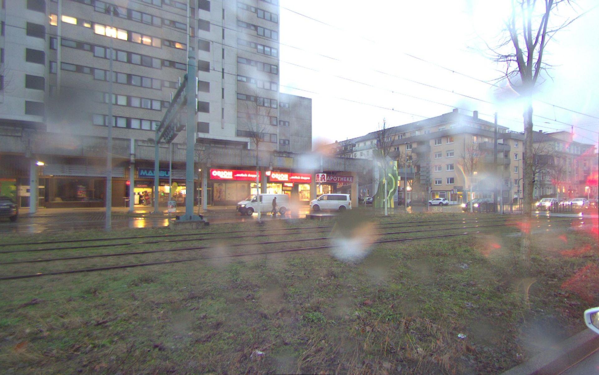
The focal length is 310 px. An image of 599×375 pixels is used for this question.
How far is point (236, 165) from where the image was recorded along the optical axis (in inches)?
1636

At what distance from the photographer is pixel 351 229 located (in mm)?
11914

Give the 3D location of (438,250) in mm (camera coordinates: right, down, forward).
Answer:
(3325, 1412, 7492)

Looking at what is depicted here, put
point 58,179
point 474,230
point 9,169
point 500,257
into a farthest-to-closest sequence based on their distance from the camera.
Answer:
point 58,179 → point 9,169 → point 474,230 → point 500,257

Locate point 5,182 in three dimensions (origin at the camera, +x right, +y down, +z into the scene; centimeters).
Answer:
(-2873, -65, 2976)

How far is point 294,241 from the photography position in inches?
348

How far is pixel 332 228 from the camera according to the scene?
1244cm

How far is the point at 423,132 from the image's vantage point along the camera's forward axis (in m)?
69.4

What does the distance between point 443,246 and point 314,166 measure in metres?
31.6

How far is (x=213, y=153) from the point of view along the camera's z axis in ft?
108

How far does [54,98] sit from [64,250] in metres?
39.5

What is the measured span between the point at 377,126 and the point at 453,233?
11994 millimetres

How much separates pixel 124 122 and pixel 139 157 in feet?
30.9

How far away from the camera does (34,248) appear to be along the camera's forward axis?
760 cm

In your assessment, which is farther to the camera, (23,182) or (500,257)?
(23,182)

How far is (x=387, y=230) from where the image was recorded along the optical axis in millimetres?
11717

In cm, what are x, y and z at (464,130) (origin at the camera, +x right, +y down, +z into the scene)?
(3285, -1139, 6193)

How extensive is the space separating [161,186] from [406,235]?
1525 inches

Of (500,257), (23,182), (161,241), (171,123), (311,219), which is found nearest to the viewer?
(500,257)

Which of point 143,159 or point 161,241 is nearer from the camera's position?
point 161,241

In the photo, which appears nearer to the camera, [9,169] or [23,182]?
[9,169]

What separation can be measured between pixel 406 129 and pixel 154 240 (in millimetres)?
74502

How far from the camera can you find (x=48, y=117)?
31761 millimetres
